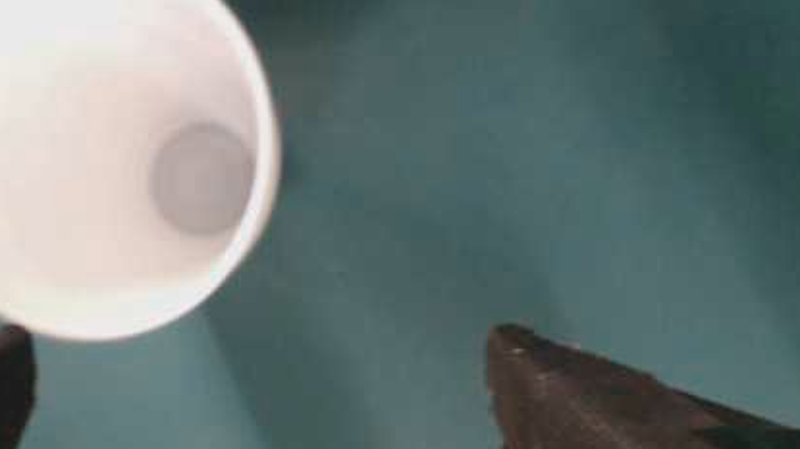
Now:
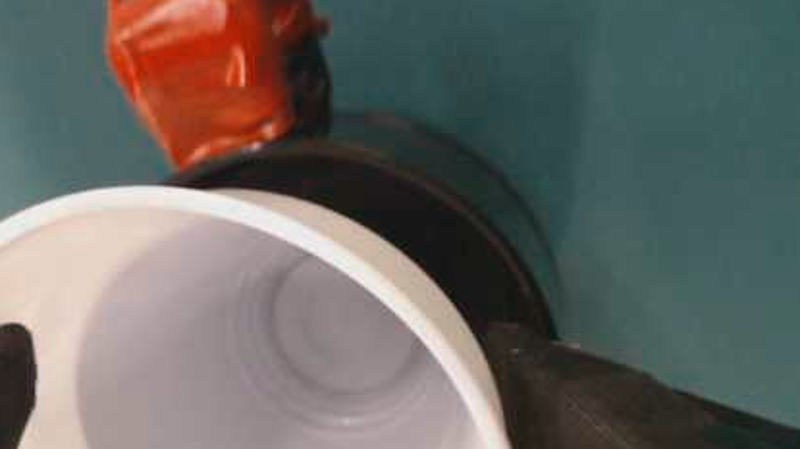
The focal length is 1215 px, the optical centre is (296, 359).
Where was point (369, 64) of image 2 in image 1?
out of view
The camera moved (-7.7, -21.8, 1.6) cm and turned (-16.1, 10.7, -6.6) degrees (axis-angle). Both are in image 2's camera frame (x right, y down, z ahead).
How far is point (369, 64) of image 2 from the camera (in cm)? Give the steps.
Match in image 1: out of view, so can't triangulate
Depth by eye ≈ 22.4 cm
